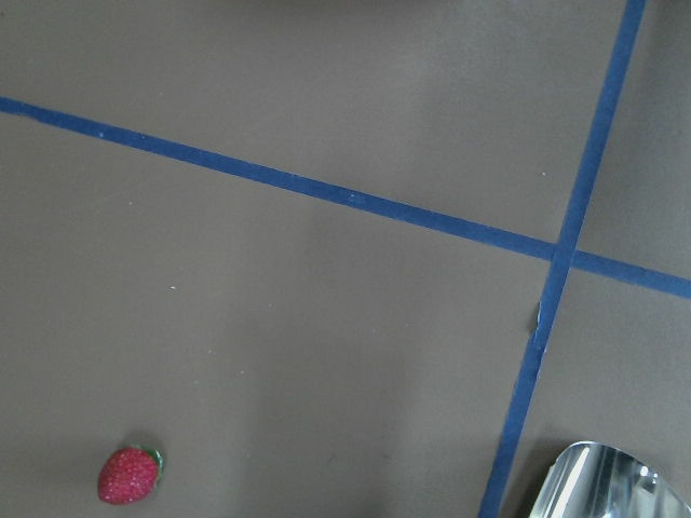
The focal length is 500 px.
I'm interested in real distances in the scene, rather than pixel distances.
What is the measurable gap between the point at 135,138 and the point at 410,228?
179mm

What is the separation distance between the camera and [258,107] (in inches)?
11.88

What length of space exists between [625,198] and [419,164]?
0.375 feet

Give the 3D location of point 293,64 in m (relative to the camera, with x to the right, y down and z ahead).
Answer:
(-0.032, -0.116, 0.300)

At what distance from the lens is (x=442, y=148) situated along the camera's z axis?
287 mm

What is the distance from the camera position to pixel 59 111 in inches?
12.51

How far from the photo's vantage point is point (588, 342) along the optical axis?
274 mm

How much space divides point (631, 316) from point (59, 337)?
1.112ft

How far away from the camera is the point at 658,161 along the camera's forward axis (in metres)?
0.273

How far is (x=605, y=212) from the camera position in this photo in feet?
0.903

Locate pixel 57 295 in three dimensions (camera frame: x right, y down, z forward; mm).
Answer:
(-183, 24, 315)

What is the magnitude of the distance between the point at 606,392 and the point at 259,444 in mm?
198

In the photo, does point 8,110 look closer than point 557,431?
No

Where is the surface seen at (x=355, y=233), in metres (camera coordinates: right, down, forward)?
(0.005, -0.014, 0.292)

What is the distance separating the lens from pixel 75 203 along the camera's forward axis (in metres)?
0.315

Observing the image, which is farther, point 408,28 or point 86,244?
point 86,244

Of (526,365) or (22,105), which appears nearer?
(526,365)

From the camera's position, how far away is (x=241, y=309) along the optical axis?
0.300 m

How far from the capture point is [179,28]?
1.015ft

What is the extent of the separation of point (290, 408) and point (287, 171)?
14.1cm

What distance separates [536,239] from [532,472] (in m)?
0.129
